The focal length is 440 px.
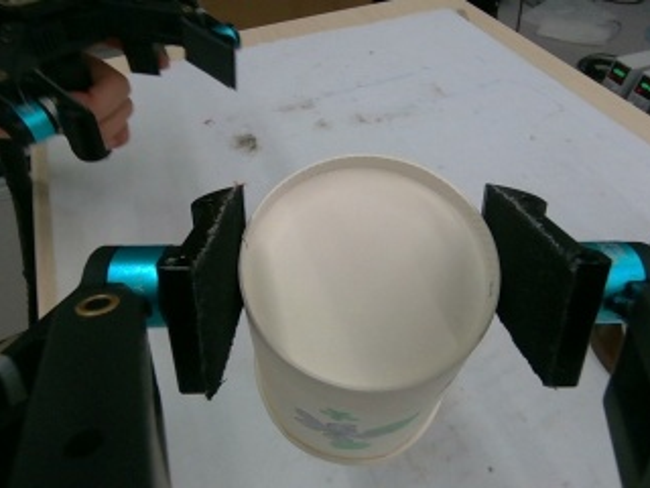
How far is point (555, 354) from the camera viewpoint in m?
0.080

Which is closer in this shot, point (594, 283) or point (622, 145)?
point (594, 283)

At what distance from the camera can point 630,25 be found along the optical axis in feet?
6.974

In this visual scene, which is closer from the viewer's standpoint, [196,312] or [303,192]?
[196,312]

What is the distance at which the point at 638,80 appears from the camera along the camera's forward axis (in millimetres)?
1516

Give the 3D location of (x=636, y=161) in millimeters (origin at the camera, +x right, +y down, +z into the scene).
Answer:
(275, -73, 384)

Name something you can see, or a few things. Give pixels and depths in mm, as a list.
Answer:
- paper cup [360, 306]: 89 mm

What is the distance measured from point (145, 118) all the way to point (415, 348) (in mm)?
417

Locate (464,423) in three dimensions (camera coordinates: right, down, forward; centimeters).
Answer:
(7.6, 9.9, 24.1)

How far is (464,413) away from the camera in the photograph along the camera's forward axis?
24.4cm

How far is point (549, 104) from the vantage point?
44.3 centimetres

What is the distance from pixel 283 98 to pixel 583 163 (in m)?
0.287

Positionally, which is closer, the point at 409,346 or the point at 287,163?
the point at 409,346

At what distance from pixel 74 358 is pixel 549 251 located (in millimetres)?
77

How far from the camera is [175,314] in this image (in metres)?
0.075

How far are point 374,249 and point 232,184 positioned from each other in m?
0.289

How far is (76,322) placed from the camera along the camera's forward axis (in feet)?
0.209

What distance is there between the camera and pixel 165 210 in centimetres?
34.8
